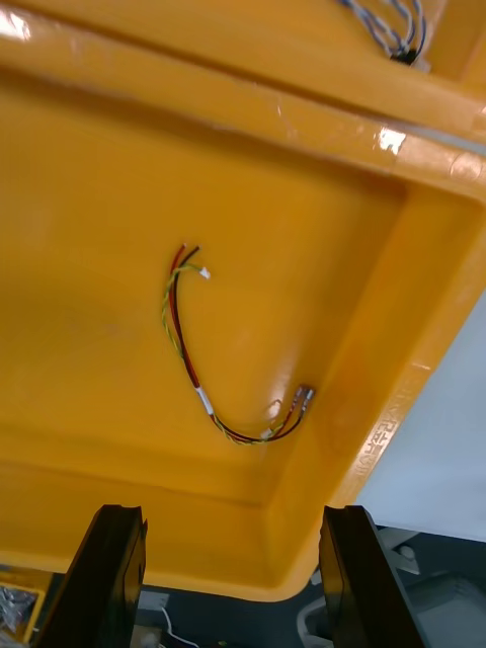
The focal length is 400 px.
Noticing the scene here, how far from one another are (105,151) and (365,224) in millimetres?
143

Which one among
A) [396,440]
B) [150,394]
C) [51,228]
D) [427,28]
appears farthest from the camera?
[396,440]

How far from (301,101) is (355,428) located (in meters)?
0.17

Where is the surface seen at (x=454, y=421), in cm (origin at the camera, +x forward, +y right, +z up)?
(28.9, 16.0, -7.2)

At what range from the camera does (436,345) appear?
18.8 cm

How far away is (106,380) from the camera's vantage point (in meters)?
0.27

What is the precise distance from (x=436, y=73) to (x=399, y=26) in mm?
27

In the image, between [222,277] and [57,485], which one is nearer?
[222,277]

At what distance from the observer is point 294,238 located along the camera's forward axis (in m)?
0.22

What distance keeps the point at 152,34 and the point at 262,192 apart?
9.8 centimetres

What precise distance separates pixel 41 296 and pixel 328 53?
197 millimetres

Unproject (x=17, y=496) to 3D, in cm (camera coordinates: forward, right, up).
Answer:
(28.6, -15.6, -12.5)

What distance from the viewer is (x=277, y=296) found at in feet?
0.79

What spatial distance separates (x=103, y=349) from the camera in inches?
10.13

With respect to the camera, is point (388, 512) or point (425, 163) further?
point (388, 512)

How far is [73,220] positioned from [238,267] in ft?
0.31

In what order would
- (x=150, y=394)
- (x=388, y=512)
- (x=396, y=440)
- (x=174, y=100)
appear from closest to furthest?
(x=174, y=100) < (x=150, y=394) < (x=396, y=440) < (x=388, y=512)

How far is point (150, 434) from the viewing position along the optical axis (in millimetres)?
292

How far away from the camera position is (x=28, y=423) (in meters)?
0.29

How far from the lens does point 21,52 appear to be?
0.13 metres

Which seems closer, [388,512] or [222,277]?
[222,277]

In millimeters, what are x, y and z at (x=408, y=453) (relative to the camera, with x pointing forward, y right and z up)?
(304, 133, -99)

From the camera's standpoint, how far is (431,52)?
7.16 inches
